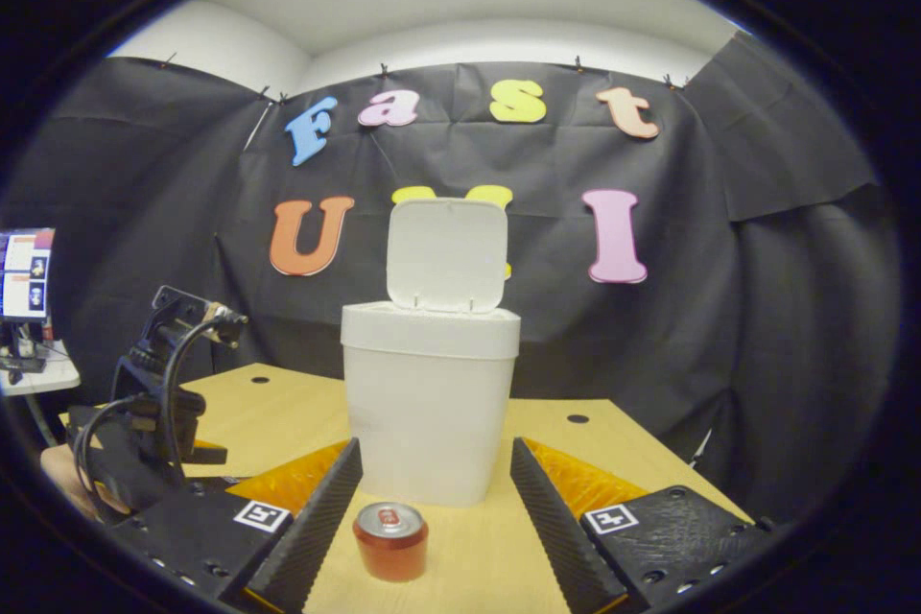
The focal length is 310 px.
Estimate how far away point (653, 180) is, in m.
0.657
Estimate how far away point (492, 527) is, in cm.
29.7
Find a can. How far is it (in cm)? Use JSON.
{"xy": [389, 539], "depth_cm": 17.6}
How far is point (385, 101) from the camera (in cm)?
87.2
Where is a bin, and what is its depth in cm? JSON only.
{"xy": [430, 416], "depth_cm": 31.9}
